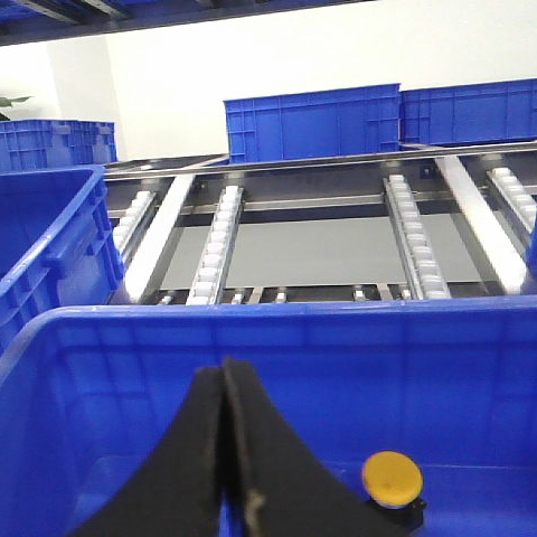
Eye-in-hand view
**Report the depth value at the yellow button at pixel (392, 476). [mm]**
357 mm

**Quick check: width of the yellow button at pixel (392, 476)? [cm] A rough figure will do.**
4 cm

